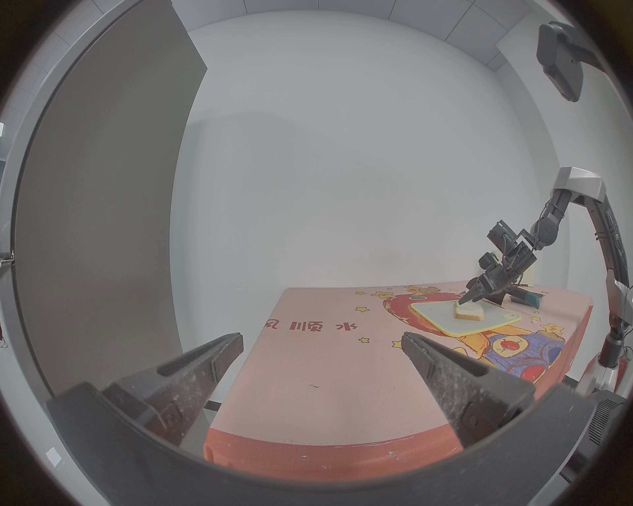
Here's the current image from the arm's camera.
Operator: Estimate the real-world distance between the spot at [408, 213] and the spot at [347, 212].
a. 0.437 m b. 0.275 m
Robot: b. 0.275 m
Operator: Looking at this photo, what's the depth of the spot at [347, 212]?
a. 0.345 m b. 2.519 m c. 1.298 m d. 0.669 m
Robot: d. 0.669 m
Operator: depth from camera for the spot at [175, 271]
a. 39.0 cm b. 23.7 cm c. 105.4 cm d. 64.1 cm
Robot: d. 64.1 cm
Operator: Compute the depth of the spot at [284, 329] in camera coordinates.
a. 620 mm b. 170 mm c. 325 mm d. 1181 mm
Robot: c. 325 mm
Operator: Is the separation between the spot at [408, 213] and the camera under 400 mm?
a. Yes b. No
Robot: b. No
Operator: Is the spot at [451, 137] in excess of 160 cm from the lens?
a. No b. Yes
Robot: a. No
